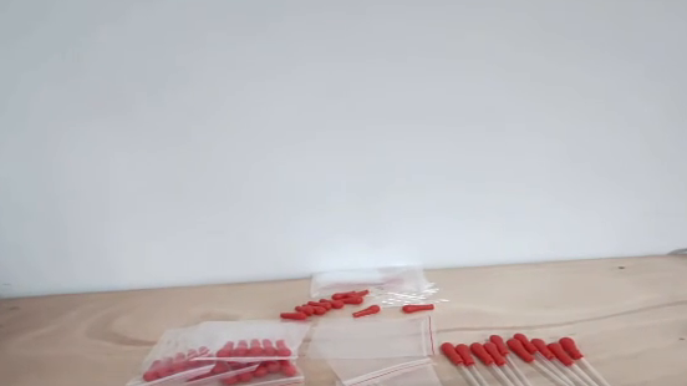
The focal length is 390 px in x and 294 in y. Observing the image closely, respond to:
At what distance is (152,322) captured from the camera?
1.685 feet

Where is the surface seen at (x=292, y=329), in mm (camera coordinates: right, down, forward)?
(-66, 215, 449)

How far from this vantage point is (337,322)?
466 mm

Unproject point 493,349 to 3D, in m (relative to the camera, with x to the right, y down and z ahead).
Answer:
(0.161, 0.216, 0.368)

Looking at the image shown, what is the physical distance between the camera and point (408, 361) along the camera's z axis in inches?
14.08

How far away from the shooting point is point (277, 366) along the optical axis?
1.213 ft

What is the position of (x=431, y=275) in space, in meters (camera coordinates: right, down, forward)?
(0.138, 0.165, 0.594)

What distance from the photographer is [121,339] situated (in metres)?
0.473

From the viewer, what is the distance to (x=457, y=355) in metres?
0.362

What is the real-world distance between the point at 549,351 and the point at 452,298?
0.171 metres

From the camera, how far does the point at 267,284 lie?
1.948ft

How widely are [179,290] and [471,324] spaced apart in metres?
0.451

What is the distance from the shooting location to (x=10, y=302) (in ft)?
2.043

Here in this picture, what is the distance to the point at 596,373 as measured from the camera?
1.028 ft

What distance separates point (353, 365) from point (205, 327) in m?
0.223
